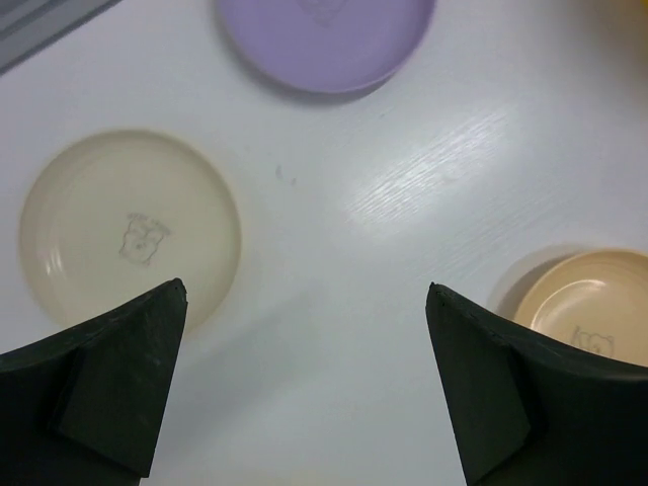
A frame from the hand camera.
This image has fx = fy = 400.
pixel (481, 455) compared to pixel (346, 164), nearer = pixel (481, 455)
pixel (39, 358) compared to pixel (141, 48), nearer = pixel (39, 358)
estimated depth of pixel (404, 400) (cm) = 38.0
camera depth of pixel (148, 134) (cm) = 35.4
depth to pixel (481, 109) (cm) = 38.1
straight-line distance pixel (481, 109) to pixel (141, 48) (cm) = 32.8
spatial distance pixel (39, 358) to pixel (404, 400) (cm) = 35.4
